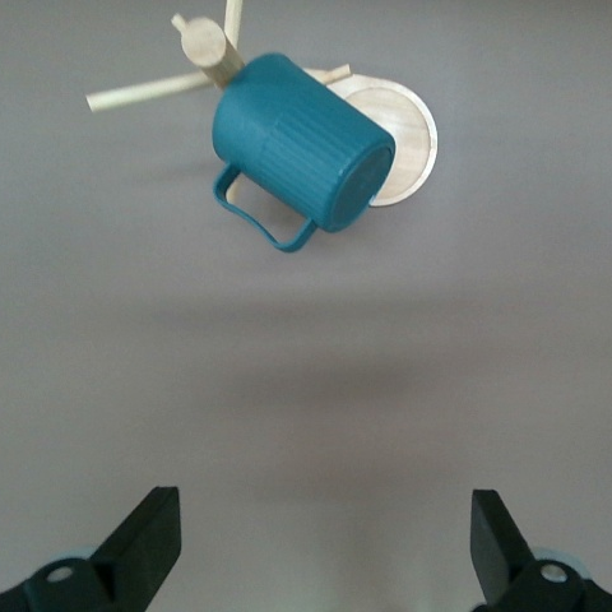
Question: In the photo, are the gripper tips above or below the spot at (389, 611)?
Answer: In the photo, the gripper tips are above the spot at (389, 611).

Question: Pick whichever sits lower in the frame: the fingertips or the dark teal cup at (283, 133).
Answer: In the frame, the fingertips appear lower than the dark teal cup at (283, 133).

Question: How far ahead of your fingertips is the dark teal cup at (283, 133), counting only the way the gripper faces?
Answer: Still 0.145 m.

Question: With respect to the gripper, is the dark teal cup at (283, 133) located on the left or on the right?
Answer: The dark teal cup at (283, 133)? left.

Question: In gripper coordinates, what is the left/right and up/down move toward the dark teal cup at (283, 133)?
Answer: It's 0.035 m left and 0.157 m up.

